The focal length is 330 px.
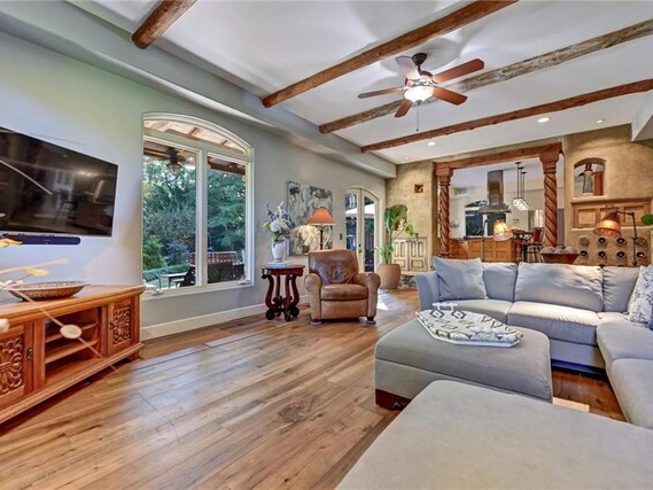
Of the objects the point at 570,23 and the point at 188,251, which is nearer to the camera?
the point at 570,23

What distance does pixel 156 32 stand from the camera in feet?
9.12

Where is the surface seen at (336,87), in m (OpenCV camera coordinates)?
(0.12, -1.96, 4.06)

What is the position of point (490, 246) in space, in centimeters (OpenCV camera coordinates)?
(395, 3, 792)

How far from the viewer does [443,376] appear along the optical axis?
1.92 metres

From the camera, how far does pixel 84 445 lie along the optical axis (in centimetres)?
171

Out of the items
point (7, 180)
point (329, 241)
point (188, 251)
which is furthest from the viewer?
point (329, 241)

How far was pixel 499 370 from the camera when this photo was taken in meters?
1.78

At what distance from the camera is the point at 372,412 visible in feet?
6.79

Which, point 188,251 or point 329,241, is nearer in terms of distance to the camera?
point 188,251

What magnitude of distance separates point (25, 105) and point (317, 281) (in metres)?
3.27

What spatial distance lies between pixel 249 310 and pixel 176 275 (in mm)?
1164

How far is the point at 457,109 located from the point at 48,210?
4.97 metres

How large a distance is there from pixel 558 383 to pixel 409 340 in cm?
134

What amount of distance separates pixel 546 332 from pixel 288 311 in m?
2.89

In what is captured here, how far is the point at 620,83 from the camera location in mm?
4039

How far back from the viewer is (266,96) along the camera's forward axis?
14.1 ft

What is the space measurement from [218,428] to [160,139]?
10.4ft

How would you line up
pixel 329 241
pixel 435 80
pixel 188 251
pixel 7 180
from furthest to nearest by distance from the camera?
pixel 329 241, pixel 188 251, pixel 435 80, pixel 7 180

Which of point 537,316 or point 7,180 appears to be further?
point 537,316

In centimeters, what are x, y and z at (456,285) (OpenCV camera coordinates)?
(139, 43, 351)

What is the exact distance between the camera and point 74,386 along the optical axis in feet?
7.72

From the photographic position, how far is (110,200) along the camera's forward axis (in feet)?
9.65
